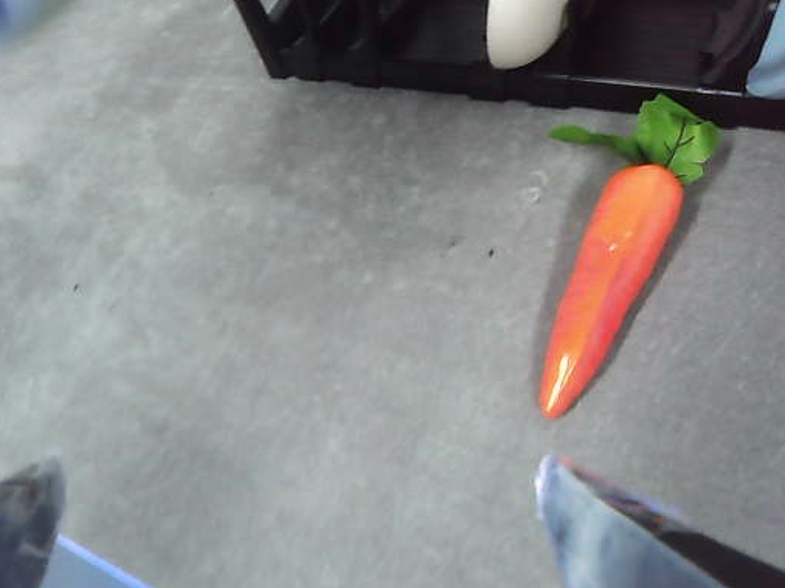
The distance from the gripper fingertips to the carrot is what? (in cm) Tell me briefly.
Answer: The carrot lies roughly 33cm from the fingertips.
